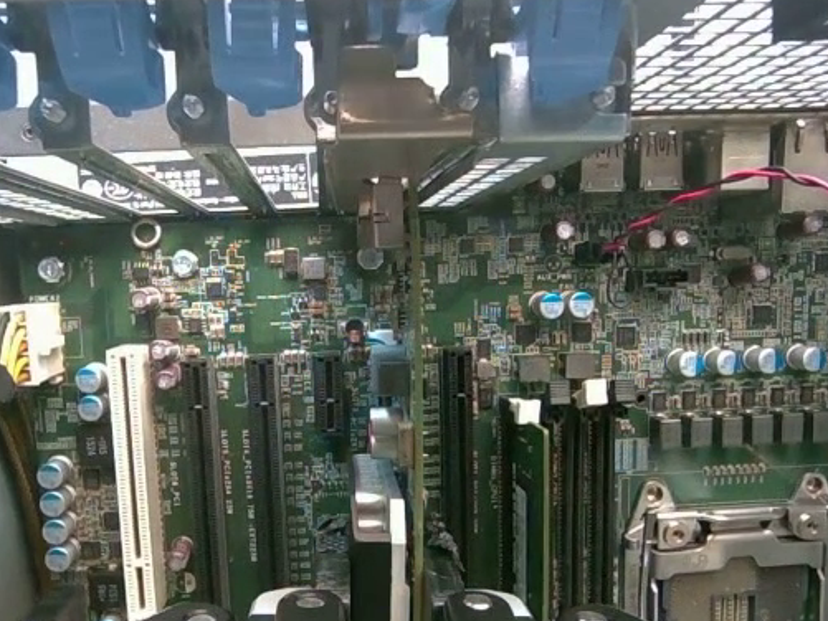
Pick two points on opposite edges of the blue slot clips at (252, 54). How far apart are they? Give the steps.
Actual span ~ 1.1 cm
Edge pixels: (212, 59), (296, 50)
Span in the image = sqrt((296 - 212)**2 + (59 - 50)**2) = 84 px
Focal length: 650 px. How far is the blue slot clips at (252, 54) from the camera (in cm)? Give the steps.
Depth = focal length * actual span / span in the image = 650 * 1.1 / 84 = 8.5 cm
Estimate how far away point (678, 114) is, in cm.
17.4
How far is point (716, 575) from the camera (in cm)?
21.9
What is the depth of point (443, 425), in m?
0.210
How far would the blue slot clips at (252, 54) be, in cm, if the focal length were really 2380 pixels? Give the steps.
Depth = focal length * actual span / span in the image = 2380 * 1.1 / 84 = 31.2 cm
